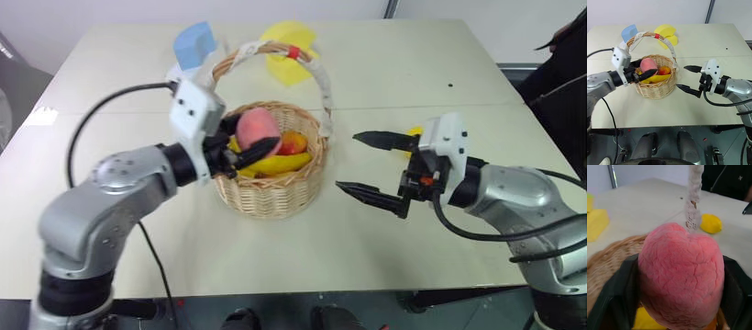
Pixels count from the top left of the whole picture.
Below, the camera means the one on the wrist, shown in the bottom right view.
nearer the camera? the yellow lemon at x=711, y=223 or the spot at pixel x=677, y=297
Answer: spot at pixel x=677, y=297
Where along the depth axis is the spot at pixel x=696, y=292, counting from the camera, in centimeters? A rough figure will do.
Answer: 7
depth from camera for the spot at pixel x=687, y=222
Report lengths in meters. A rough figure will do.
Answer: 0.20
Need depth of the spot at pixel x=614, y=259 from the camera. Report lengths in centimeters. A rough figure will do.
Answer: 22
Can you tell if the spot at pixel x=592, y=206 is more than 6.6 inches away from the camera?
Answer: yes
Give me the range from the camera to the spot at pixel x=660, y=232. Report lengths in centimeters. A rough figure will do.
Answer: 7
